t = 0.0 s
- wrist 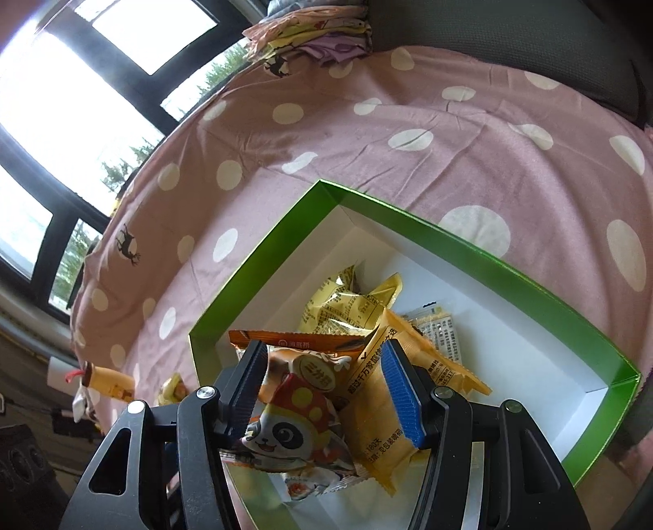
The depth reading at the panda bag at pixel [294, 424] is ten centimetres.
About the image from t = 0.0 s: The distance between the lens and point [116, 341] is fifty-three centimetres.
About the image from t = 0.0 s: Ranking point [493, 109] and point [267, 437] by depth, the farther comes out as point [493, 109].
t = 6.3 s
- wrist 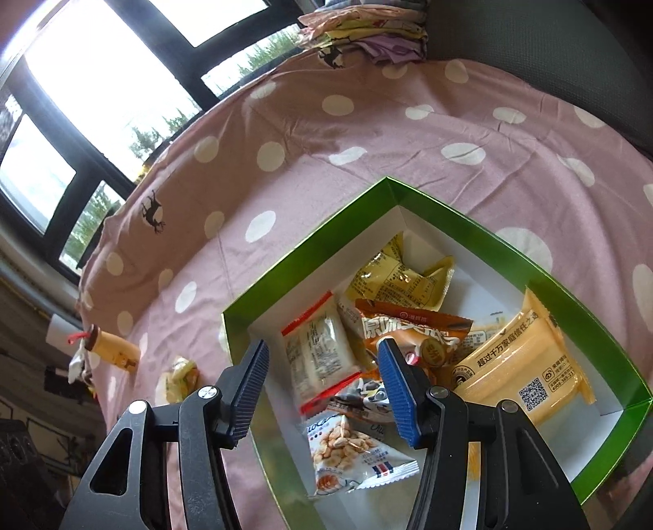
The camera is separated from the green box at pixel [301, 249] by twenty-two centimetres.
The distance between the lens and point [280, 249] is thirty-five centimetres.
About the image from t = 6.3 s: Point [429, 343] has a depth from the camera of fourteen centimetres.
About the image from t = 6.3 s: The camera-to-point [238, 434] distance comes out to seven centimetres.
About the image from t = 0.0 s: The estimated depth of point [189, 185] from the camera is forty-nine centimetres.
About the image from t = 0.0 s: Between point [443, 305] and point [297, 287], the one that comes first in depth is point [443, 305].
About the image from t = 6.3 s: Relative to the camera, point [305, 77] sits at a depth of forty-four centimetres.
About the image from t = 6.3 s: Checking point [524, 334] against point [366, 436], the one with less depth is point [524, 334].
